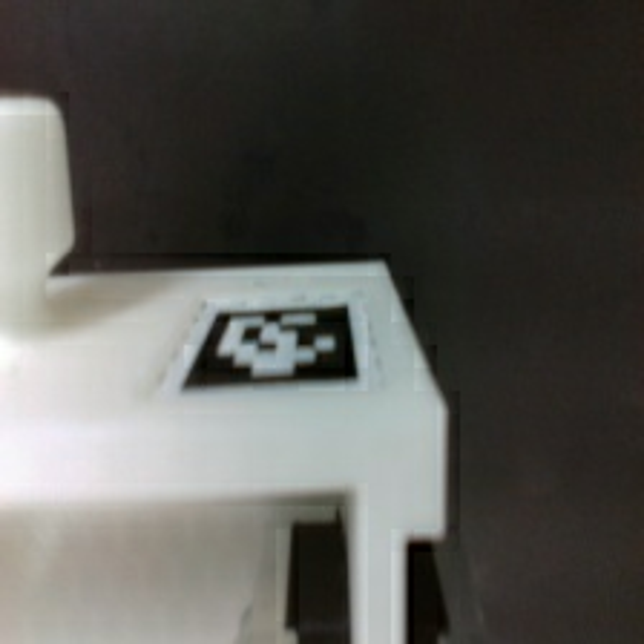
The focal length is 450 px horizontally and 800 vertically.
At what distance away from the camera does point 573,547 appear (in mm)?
146

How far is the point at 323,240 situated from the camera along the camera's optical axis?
0.132 metres

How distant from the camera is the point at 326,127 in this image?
0.418 ft

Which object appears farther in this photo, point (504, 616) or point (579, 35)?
point (504, 616)

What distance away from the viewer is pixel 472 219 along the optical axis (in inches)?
5.15

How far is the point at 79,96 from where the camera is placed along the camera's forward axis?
4.99 inches

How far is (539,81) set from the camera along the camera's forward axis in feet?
0.410

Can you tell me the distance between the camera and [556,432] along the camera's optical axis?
0.140m

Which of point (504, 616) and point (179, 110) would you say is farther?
point (504, 616)

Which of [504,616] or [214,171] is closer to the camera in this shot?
[214,171]

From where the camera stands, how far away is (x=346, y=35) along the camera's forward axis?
0.124 metres

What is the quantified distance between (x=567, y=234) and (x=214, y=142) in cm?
10.2

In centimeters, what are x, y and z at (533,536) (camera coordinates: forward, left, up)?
(14.6, -6.6, -3.9)

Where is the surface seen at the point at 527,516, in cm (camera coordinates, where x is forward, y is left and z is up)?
(14.5, -6.4, -3.6)

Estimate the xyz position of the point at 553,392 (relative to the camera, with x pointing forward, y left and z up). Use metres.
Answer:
(0.138, -0.069, -0.013)

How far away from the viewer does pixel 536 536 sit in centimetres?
14.6

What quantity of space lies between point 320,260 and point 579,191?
0.074 metres

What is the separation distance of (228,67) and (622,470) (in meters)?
0.137

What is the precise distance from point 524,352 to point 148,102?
0.382 feet

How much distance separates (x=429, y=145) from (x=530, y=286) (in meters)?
0.038

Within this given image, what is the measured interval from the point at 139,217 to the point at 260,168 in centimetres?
3.6
